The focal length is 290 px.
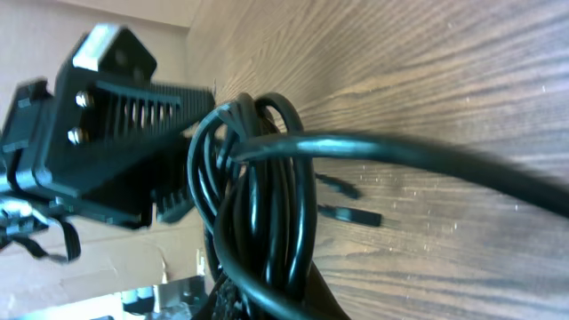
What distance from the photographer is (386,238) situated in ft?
0.882

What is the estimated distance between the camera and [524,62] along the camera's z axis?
0.172m

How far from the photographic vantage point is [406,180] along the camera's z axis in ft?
0.809

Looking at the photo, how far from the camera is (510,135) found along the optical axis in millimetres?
180

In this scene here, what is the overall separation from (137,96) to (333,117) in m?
0.220

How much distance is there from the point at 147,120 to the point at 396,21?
8.57 inches

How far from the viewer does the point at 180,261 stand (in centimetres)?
86.7

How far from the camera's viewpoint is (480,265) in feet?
0.653

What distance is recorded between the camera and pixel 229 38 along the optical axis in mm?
588

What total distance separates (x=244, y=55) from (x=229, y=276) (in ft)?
1.659

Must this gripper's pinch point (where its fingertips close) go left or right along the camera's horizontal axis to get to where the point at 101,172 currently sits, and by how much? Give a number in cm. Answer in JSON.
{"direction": "left", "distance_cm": 8.4}

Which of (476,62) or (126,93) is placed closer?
(126,93)

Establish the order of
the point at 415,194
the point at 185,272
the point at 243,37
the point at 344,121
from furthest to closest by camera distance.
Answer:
the point at 185,272 > the point at 243,37 > the point at 344,121 > the point at 415,194

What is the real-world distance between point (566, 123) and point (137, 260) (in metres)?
0.908

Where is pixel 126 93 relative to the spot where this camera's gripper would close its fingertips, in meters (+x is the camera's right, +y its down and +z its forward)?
(-0.079, -0.068, 0.052)

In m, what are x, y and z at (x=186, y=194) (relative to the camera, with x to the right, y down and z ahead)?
(-0.065, 0.024, 0.196)

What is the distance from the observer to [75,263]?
0.721 metres

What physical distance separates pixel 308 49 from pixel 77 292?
0.815 metres

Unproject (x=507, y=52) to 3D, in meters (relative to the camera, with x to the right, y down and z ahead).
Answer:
(0.141, -0.066, 0.179)

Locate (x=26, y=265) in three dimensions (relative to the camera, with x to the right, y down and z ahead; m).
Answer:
(-0.594, 0.248, 0.664)

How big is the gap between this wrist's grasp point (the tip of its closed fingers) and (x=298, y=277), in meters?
0.019

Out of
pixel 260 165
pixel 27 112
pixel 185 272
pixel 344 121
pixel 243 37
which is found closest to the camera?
pixel 260 165

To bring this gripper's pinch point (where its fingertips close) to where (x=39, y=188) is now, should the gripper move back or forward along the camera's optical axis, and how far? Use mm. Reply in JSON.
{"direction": "forward", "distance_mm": 35}

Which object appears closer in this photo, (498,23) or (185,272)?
(498,23)

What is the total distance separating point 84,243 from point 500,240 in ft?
2.837

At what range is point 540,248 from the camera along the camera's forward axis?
0.557 feet

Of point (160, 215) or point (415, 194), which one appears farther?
point (415, 194)
